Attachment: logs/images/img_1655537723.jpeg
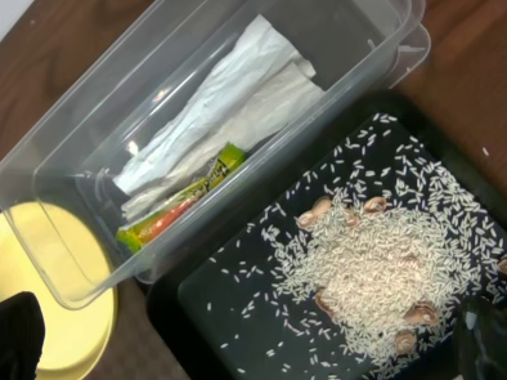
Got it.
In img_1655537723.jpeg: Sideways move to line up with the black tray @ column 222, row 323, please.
Best guess: 0.019 m to the left.
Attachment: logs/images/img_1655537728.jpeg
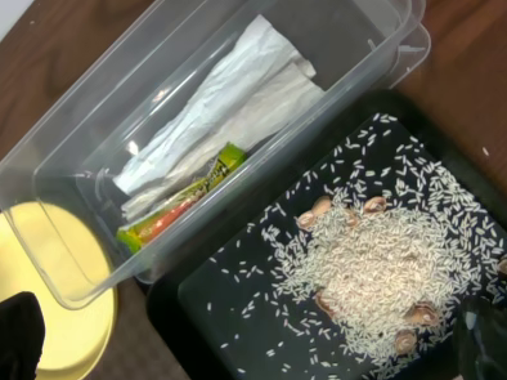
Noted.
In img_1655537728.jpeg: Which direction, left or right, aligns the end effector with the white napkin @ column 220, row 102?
The white napkin @ column 220, row 102? left.
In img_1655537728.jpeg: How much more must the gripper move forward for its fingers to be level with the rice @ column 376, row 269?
0.199 m.
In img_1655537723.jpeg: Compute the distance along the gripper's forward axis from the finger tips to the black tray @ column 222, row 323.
Approx. 0.210 m.
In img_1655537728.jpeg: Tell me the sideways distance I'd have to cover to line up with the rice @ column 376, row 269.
Approximately 0.104 m to the right.
